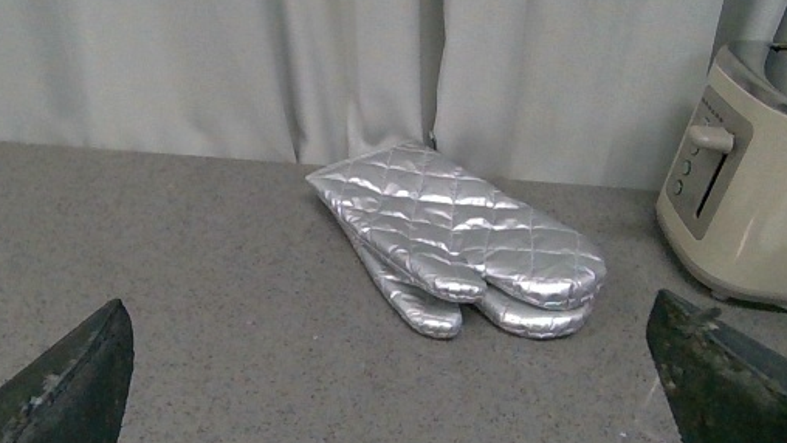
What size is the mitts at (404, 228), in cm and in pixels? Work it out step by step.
Real size ≈ 28.1 cm
Endpoints: (310, 175), (578, 327)
Apparent size = sqrt((578 - 310)^2 + (327 - 175)^2) = 308 px
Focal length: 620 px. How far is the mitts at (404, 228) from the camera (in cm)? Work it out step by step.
Depth = focal length * real size / apparent size = 620 * 28.1 / 308 = 56.6 cm
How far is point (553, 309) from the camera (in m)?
0.485
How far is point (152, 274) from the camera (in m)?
0.541
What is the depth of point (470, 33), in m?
0.593
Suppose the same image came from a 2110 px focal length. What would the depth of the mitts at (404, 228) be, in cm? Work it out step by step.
Depth = focal length * real size / apparent size = 2110 * 28.1 / 308 = 192.5 cm
